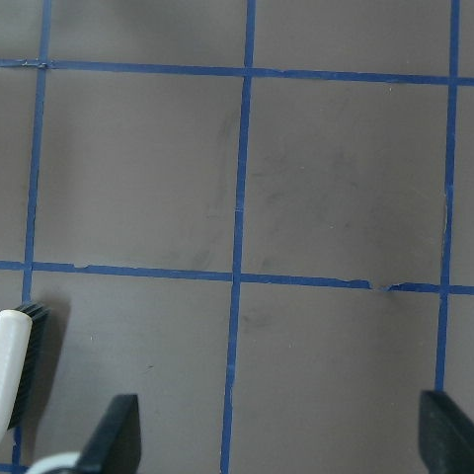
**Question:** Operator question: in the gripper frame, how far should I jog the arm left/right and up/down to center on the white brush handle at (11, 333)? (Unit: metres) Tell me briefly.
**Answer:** The gripper should go 0.254 m left and 0.071 m down.

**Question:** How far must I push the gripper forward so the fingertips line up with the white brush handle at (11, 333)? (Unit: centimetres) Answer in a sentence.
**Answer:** Counting only the direction the gripper points, the white brush handle at (11, 333) is ahead of the jaw tips by 31.0 cm.

